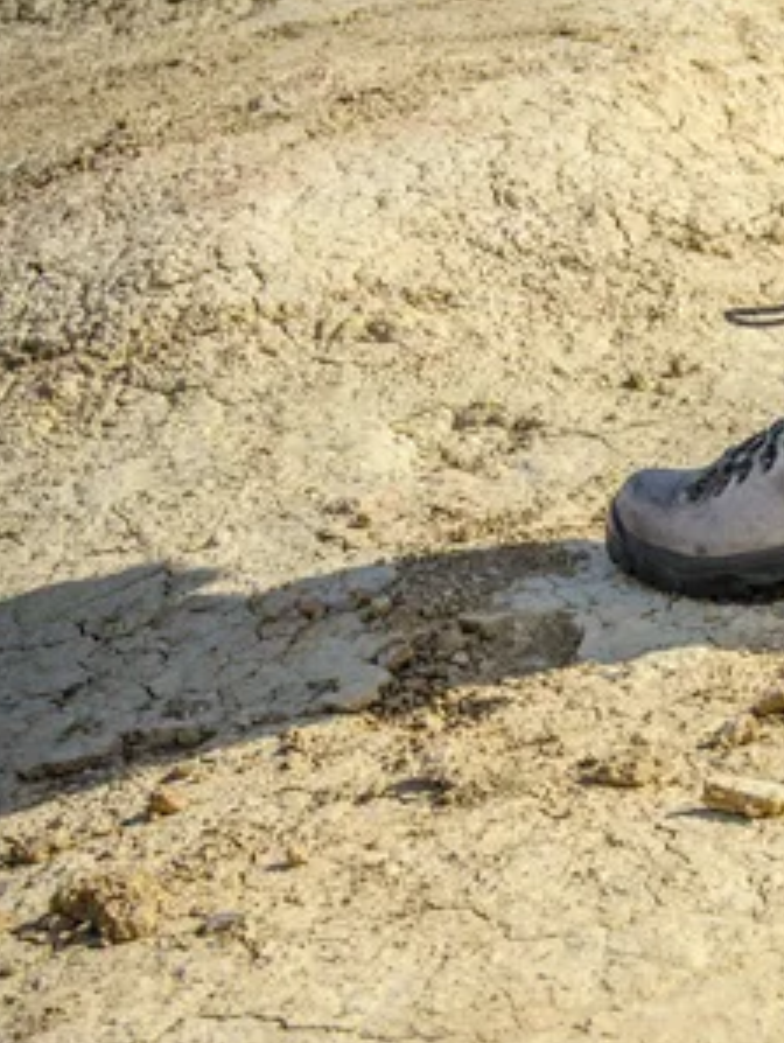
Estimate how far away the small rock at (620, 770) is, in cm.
177.7
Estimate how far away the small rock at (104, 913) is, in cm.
165.1
